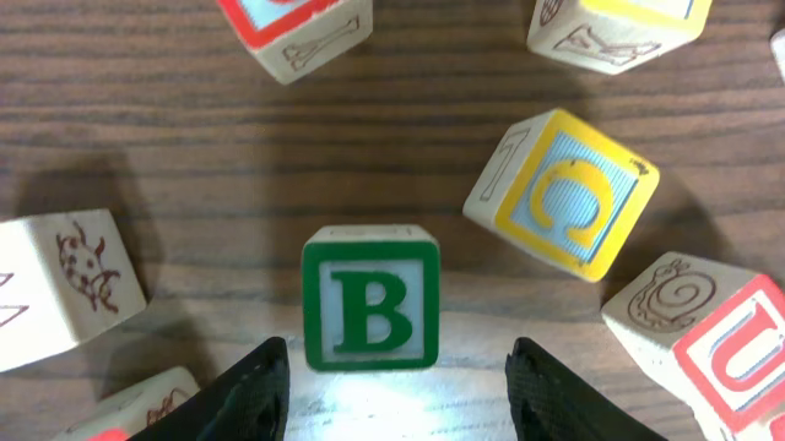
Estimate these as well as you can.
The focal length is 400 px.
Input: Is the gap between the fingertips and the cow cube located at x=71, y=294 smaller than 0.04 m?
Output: No.
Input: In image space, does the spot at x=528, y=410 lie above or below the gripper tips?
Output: Below.
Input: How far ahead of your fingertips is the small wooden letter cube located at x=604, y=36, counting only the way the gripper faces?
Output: 0.034 m.
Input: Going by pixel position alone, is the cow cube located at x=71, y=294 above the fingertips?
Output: Yes.
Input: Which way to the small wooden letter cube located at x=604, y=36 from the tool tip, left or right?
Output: Right.
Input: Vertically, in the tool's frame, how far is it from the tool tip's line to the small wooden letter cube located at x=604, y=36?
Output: Up 0.070 m.
